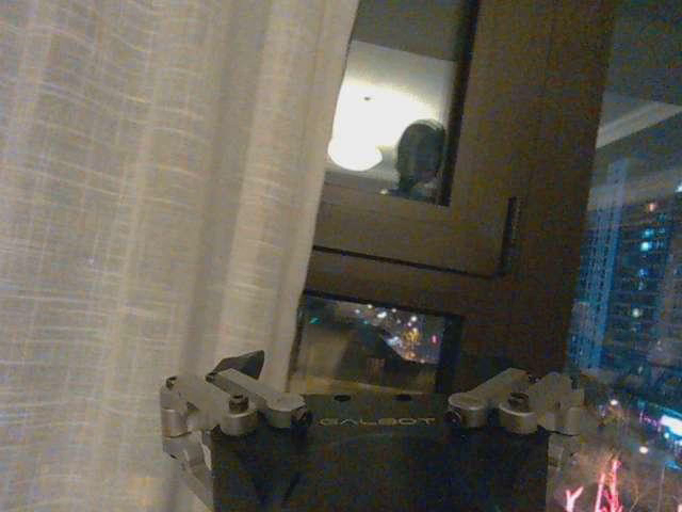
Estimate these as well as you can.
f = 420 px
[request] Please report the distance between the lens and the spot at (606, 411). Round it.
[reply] 56 cm.
